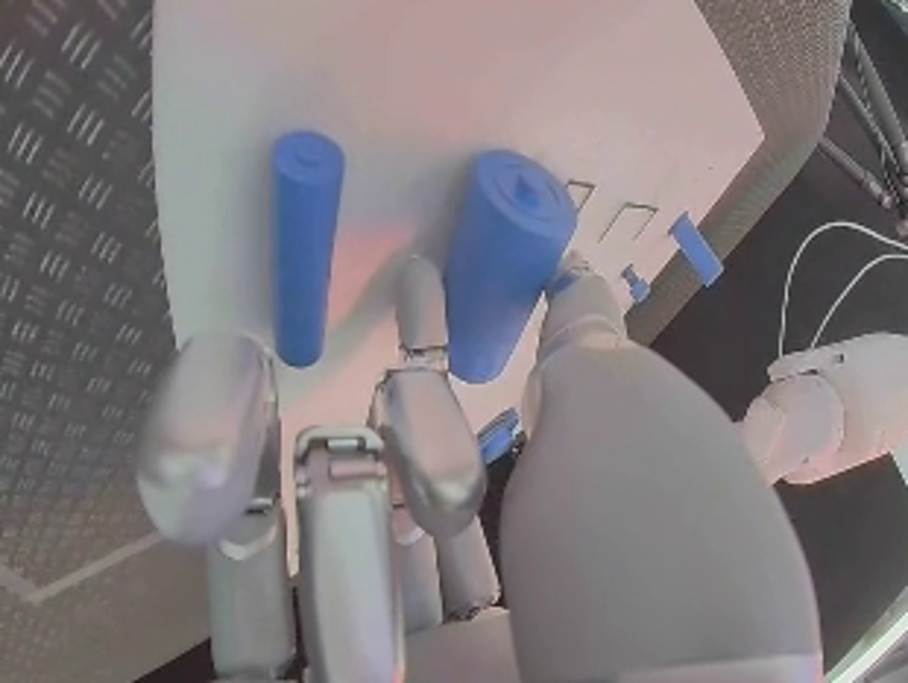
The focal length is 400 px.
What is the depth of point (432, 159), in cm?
9.9
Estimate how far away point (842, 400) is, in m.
0.303
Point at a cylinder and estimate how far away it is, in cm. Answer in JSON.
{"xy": [309, 171], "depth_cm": 6.4}
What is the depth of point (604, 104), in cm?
12.5
